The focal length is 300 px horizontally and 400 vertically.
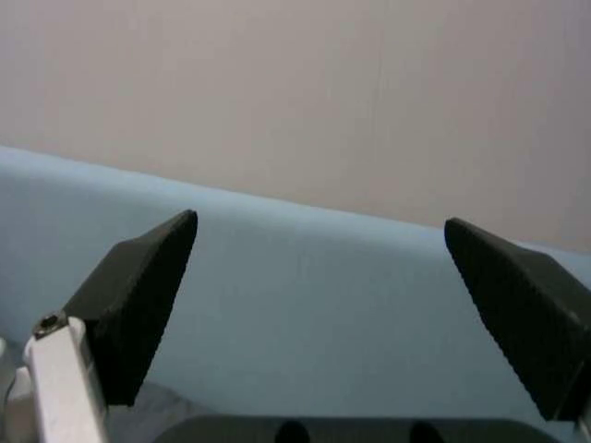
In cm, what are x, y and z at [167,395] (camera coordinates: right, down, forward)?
(-29.5, 30.8, 70.7)

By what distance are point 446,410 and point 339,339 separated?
241 millimetres

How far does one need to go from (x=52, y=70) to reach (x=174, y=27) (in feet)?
1.113

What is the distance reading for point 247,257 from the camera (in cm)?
66.0

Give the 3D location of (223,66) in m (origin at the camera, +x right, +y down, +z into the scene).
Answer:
(-0.167, -0.288, 0.729)

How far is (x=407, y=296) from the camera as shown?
606mm

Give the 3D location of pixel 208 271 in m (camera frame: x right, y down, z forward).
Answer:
(-0.189, 0.083, 0.679)

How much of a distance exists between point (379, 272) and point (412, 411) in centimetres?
23.4

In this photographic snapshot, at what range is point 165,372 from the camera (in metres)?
0.728

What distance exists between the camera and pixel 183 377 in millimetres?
720

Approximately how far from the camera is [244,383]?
27.23 inches

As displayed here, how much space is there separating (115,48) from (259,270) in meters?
0.540

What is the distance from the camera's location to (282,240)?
2.116 ft

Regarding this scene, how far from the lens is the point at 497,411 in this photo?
1.933ft

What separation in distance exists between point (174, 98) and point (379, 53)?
49.6 cm

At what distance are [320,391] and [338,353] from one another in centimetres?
7.8

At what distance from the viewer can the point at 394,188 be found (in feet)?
2.391

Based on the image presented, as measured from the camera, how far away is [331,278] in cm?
63.5
